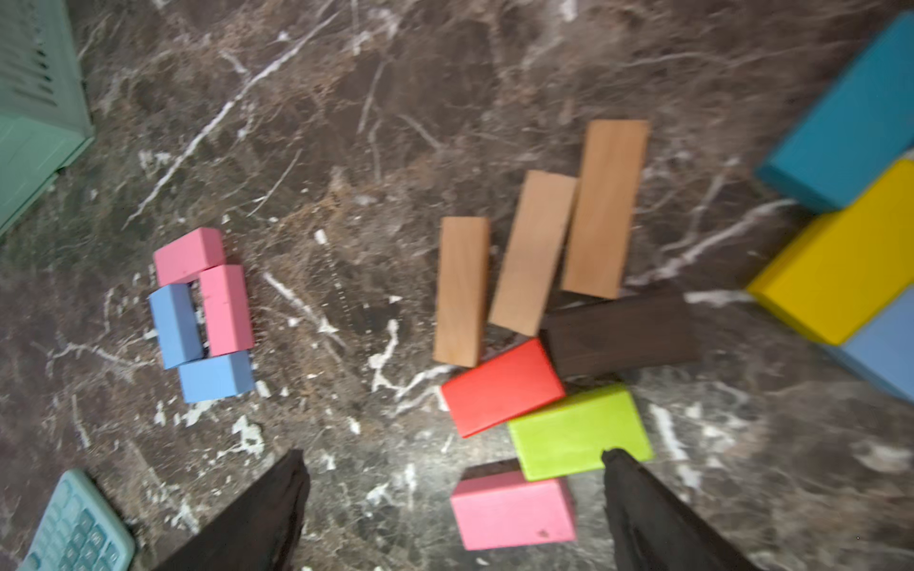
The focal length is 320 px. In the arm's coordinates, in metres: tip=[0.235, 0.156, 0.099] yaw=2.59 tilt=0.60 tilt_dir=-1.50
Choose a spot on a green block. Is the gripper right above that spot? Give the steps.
Green block: at (563, 437)
Spot straight below the gripper: (509, 393)
Error right in the picture ≈ 0.027 m
Error up in the picture ≈ -0.017 m
Picture right, in the arm's axes = (cos(yaw), sin(yaw)) = (cos(2.59), sin(2.59)) = (-0.852, 0.524)
Picture up, in the arm's axes = (-sin(yaw), cos(yaw)) = (-0.524, -0.852)
Move = error right · picture right + error up · picture up = 0.027 · (-0.852, 0.524) + (-0.017) · (-0.524, -0.852) = (-0.014, 0.029) m
Goal = tip + move = (0.235, 0.156) + (-0.014, 0.029) = (0.221, 0.185) m
Distance to move = √((-0.014)² + 0.029²) = 0.032 m
Lined up (within 0.02 m)? 0.032 ≥ 0.02, so no
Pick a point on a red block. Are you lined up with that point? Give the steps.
Red block: at (512, 385)
Spot straight below the gripper: (509, 393)
Error right in the picture ≈ 0.002 m
Error up in the picture ≈ 0.004 m
Picture right, in the arm's axes = (cos(yaw), sin(yaw)) = (cos(2.59), sin(2.59)) = (-0.852, 0.524)
Picture up, in the arm's axes = (-sin(yaw), cos(yaw)) = (-0.524, -0.852)
Move = error right · picture right + error up · picture up = 0.002 · (-0.852, 0.524) + 0.004 · (-0.524, -0.852) = (-0.004, -0.002) m
Goal = tip + move = (0.235, 0.156) + (-0.004, -0.002) = (0.231, 0.154) m
Distance to move = √((-0.004)² + (-0.002)²) = 0.004 m
Lined up (within 0.02 m)? 0.004 < 0.02, so yes
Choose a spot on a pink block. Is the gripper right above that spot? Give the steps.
Pink block: at (509, 512)
Spot straight below the gripper: (509, 393)
Error right in the picture ≈ -0.001 m
Error up in the picture ≈ -0.060 m
Picture right, in the arm's axes = (cos(yaw), sin(yaw)) = (cos(2.59), sin(2.59)) = (-0.852, 0.524)
Picture up, in the arm's axes = (-sin(yaw), cos(yaw)) = (-0.524, -0.852)
Move = error right · picture right + error up · picture up = -0.001 · (-0.852, 0.524) + (-0.060) · (-0.524, -0.852) = (0.032, 0.051) m
Goal = tip + move = (0.235, 0.156) + (0.032, 0.051) = (0.267, 0.207) m
Distance to move = √(0.032² + 0.051²) = 0.060 m
Lined up (within 0.02 m)? 0.060 ≥ 0.02, so no
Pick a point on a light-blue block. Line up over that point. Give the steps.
Light-blue block: at (169, 300)
Spot straight below the gripper: (509, 393)
Error right in the picture ≈ -0.271 m
Error up in the picture ≈ 0.039 m
Picture right, in the arm's axes = (cos(yaw), sin(yaw)) = (cos(2.59), sin(2.59)) = (-0.852, 0.524)
Picture up, in the arm's axes = (-sin(yaw), cos(yaw)) = (-0.524, -0.852)
Move = error right · picture right + error up · picture up = -0.271 · (-0.852, 0.524) + 0.039 · (-0.524, -0.852) = (0.210, -0.175) m
Goal = tip + move = (0.235, 0.156) + (0.210, -0.175) = (0.445, -0.019) m
Distance to move = √(0.210² + (-0.175)²) = 0.273 m
Lined up before the move (within 0.02 m)? 0.273 ≥ 0.02, so no
